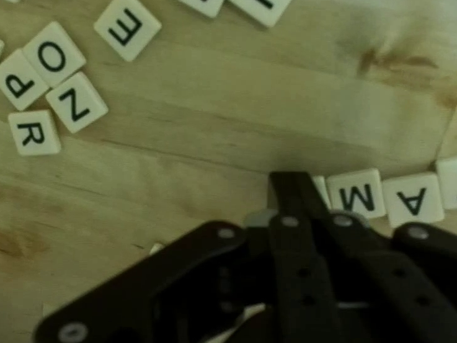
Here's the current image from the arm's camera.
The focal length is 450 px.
Before the grasp: does the tile at (128, 26) fit within a 0.033m grip aperture? Answer yes or no.
Yes
distance camera the tile at (128, 26)
Around 0.162m
